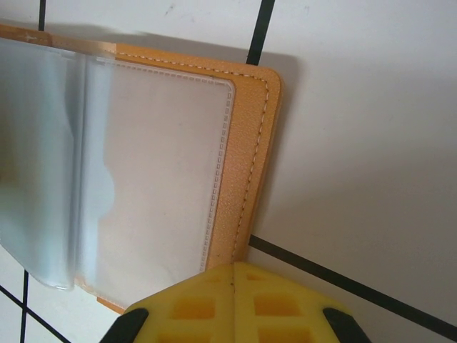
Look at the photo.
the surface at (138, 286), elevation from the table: 0 in.
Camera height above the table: 3 in.
